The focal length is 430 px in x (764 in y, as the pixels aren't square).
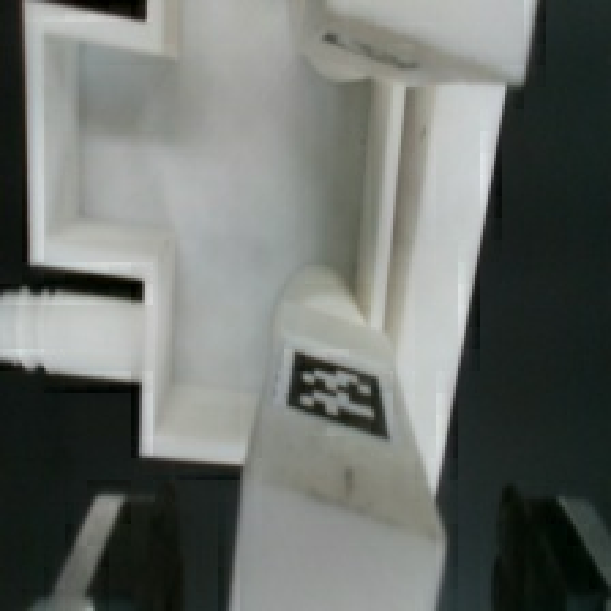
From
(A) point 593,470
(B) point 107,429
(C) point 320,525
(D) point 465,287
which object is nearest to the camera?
(C) point 320,525

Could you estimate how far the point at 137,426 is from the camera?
0.16 meters

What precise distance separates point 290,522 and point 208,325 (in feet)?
0.31

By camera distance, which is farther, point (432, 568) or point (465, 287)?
point (465, 287)

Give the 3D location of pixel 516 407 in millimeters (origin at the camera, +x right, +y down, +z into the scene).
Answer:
(82, 24, 172)

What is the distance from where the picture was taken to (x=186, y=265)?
14.9 centimetres

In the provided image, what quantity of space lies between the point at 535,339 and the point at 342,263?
7.9 cm

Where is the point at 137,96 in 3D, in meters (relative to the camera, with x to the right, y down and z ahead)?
(-0.055, -0.037, 0.139)

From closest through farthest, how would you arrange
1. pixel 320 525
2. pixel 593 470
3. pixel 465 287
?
pixel 320 525 < pixel 465 287 < pixel 593 470

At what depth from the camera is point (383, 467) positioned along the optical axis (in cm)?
7.4

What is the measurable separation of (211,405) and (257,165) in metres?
0.05

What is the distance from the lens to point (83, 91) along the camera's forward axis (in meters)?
0.14

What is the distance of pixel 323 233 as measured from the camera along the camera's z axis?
6.00 inches

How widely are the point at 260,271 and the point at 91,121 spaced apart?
0.06 m

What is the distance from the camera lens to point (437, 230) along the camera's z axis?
0.415ft

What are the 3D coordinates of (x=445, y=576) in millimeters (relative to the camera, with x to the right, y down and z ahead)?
(56, 64, 179)

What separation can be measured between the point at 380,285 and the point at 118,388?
9.4 centimetres

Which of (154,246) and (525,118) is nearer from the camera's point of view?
(154,246)

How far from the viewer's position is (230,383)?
0.513 feet

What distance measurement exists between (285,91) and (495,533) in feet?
0.43

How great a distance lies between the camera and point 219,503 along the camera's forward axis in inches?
6.44

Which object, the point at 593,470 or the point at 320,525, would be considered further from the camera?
the point at 593,470

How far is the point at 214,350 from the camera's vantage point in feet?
0.51
